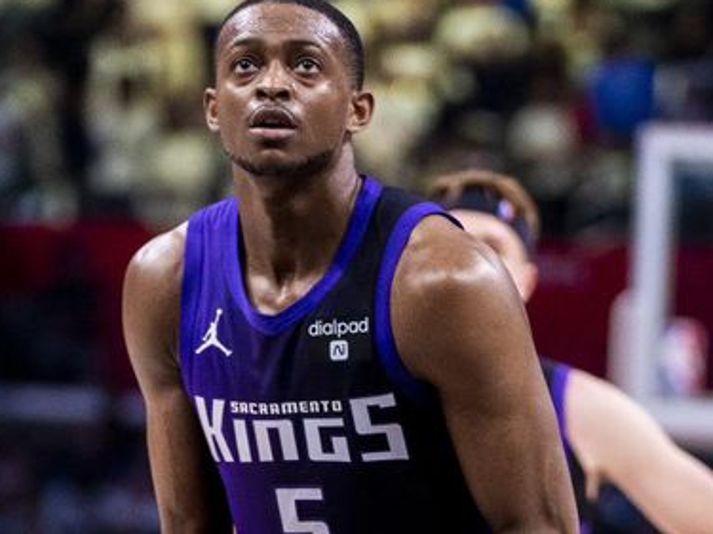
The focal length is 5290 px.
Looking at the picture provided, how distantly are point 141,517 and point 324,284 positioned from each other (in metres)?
27.3

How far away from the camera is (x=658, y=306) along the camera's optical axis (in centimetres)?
2660

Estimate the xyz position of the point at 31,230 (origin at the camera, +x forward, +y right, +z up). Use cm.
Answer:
(3546, -218, 24)

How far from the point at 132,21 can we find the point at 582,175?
449 centimetres

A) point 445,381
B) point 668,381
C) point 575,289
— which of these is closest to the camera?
point 445,381

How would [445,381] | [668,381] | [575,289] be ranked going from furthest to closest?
[575,289] > [668,381] > [445,381]

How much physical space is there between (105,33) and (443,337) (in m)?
29.3

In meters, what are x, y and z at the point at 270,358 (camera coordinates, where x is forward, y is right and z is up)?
(8.63, -0.14, -0.15)

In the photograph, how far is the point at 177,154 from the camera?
118ft

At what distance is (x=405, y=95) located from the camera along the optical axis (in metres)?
35.7

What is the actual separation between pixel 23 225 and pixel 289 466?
26.9 metres

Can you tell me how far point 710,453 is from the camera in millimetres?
34291

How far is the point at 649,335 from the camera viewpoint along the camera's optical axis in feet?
87.0

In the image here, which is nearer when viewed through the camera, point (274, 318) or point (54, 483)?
point (274, 318)

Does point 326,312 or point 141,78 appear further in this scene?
point 141,78

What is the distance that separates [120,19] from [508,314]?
2953cm

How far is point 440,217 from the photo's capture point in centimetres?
872

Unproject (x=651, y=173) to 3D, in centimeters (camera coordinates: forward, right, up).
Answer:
(2674, 149, 47)

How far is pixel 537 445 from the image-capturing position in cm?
848

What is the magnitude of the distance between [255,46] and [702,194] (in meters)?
22.6

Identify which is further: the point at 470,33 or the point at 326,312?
the point at 470,33

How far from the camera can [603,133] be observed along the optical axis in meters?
35.3

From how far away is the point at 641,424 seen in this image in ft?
38.3
